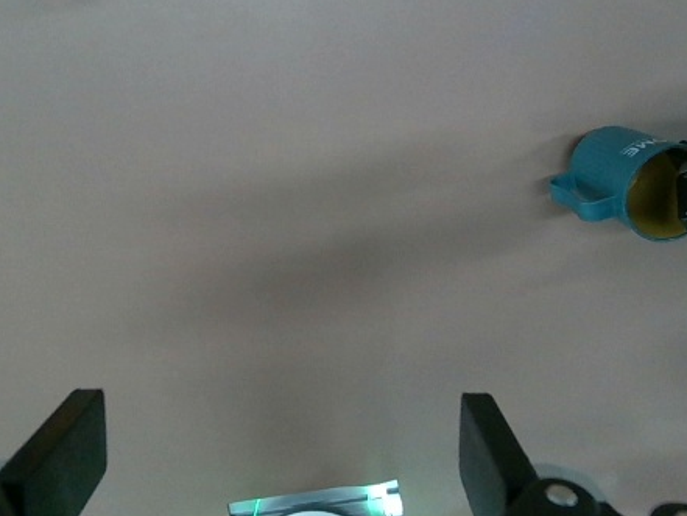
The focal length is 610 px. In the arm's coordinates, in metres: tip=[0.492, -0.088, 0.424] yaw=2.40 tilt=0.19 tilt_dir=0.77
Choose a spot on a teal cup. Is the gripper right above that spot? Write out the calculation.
Teal cup: at (631, 186)
Where the gripper would land: (316, 119)
Gap right in the image ≈ 0.252 m
Gap up in the image ≈ -0.037 m
Image right, in the arm's axes = (cos(yaw), sin(yaw)) = (cos(2.40), sin(2.40)) = (-0.737, 0.675)
Image up, in the arm's axes = (-sin(yaw), cos(yaw)) = (-0.675, -0.737)
Move = gap right · image right + gap up · image up = 0.252 · (-0.737, 0.675) + (-0.037) · (-0.675, -0.737) = (-0.161, 0.197) m
Goal = tip + move = (0.492, -0.088) + (-0.161, 0.197) = (0.331, 0.109) m
Length of the move = √((-0.161)² + 0.197²) = 0.254 m
Lined up (within 0.02 m)? 0.254 ≥ 0.02, so no
